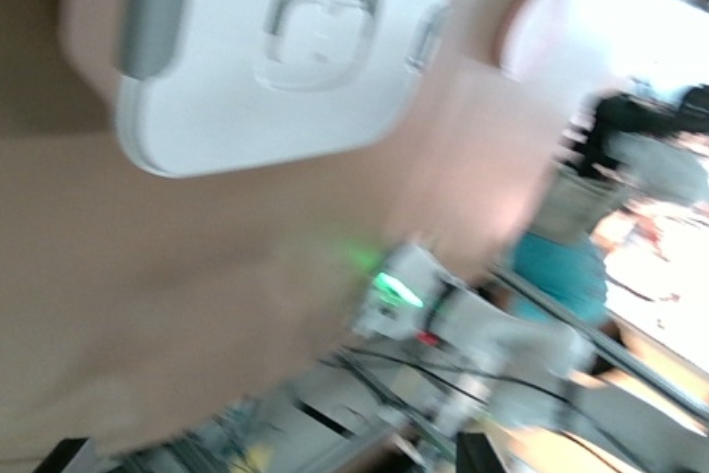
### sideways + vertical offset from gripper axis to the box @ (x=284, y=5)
15 mm left, 188 mm up

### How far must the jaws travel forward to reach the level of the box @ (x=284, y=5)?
292 mm

